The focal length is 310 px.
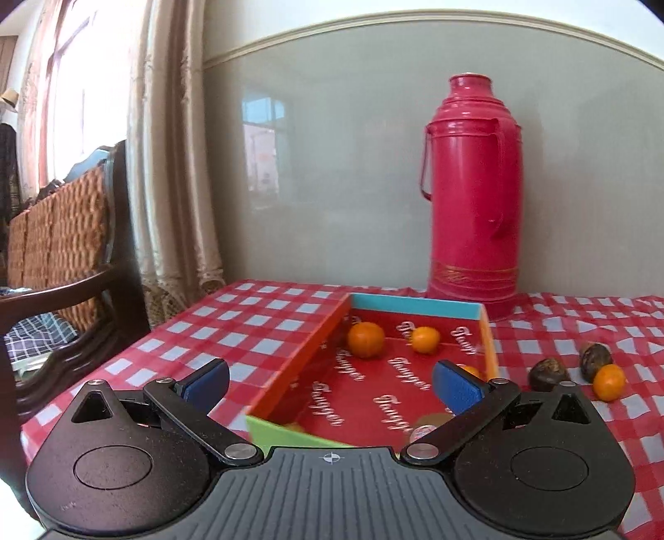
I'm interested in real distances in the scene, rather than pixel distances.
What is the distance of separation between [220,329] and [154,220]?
0.998ft

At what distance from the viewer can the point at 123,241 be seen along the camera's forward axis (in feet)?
2.088

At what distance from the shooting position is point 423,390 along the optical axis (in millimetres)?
280

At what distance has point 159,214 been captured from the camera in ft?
1.803

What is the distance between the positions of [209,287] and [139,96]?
1.542ft

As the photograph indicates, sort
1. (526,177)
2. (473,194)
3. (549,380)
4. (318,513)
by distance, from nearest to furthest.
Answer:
1. (318,513)
2. (549,380)
3. (473,194)
4. (526,177)

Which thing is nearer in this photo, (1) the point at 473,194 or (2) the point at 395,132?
(1) the point at 473,194

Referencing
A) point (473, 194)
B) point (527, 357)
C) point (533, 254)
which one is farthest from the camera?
point (533, 254)

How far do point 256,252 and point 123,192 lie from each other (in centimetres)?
38.4

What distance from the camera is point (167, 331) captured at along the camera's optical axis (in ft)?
1.385

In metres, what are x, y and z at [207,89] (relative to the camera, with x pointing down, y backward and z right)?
(-0.469, -0.585, -0.294)

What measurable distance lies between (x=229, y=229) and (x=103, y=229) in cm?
34.7

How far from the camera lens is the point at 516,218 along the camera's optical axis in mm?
362

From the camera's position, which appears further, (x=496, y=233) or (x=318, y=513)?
(x=496, y=233)

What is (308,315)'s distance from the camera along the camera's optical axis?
1.514 feet

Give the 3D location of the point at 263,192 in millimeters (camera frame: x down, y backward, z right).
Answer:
(-198, -623, -143)

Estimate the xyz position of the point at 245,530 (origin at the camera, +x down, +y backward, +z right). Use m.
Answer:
(0.040, -0.038, -0.014)

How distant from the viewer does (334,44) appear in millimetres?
472

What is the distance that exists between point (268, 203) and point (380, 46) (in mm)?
398

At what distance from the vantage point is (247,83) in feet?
1.817

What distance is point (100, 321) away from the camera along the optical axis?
2.032 ft

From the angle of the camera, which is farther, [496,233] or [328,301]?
[328,301]

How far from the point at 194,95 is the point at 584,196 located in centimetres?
79.9
